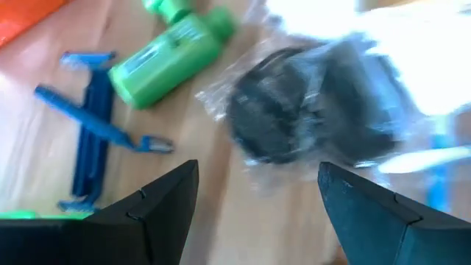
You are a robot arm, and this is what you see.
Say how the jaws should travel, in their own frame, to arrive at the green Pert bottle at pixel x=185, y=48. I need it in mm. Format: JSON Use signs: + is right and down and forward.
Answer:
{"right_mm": -48, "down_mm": -55, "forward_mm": 86}
